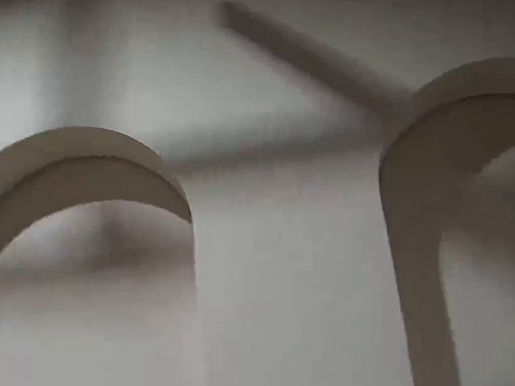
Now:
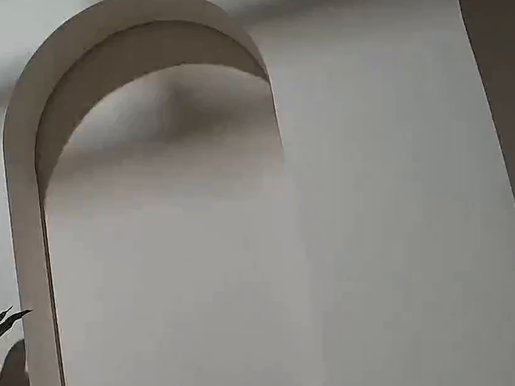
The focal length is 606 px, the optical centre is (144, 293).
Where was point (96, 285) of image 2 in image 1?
out of view
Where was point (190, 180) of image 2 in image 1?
[110, 310]
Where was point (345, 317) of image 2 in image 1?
out of view
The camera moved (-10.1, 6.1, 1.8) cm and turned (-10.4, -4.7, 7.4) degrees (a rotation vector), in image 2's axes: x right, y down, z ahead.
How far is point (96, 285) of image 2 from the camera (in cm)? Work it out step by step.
Same point in image 1: out of view, so can't triangulate
Depth by eye ≈ 187.0 cm
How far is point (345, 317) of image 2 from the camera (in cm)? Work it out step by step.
Same point in image 1: out of view, so can't triangulate
Depth by eye ≈ 142.7 cm
